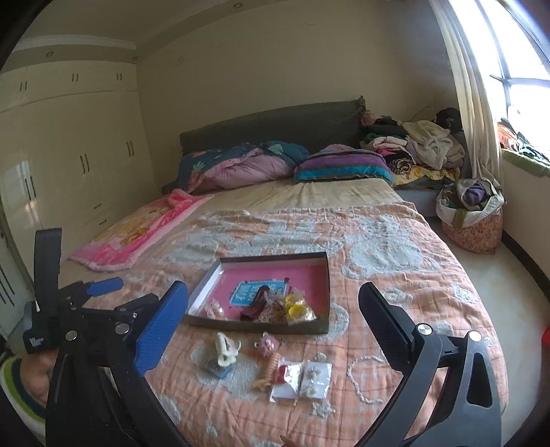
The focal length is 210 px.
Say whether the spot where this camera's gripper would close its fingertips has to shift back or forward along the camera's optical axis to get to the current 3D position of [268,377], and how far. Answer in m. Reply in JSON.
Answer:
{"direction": "forward", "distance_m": 0.140}

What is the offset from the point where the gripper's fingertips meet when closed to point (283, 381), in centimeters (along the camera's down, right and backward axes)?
(20.1, 1.4, -12.8)

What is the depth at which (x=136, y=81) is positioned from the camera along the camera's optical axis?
85.55 inches

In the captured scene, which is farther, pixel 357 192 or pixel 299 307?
pixel 357 192

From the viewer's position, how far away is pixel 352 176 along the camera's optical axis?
1.219 metres

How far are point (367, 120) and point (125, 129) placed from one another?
299.3 cm

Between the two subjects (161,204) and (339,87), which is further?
(339,87)

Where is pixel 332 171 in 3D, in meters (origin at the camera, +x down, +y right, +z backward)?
(-0.334, 0.367, -1.246)

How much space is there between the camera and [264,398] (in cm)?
24.4

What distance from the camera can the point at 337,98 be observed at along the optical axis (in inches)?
75.11

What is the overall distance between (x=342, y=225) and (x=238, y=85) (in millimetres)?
2241

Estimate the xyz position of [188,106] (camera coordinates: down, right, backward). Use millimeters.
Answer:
(-1545, -1099, -2274)

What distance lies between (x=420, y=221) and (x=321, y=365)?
0.632 meters

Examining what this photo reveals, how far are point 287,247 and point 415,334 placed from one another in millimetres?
579

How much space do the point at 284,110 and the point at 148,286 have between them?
6.917 ft

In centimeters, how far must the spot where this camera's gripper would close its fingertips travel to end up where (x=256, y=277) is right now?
41.6

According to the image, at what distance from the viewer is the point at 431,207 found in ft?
4.355

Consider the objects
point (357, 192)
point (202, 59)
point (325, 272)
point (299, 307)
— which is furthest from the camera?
point (202, 59)

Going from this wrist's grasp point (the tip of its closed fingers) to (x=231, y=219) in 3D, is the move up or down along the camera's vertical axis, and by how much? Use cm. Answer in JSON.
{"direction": "up", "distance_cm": 6.2}

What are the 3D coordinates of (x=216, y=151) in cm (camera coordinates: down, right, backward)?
(-59.9, -46.8, -160.8)

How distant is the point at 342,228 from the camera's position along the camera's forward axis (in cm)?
69.7

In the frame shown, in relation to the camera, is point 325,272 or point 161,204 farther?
point 161,204

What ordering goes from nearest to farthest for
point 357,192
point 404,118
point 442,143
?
point 357,192 < point 442,143 < point 404,118

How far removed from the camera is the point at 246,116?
2174mm

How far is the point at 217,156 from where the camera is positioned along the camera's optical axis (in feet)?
4.943

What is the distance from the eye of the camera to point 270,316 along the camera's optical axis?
0.365 meters

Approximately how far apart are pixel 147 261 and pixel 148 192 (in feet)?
7.988
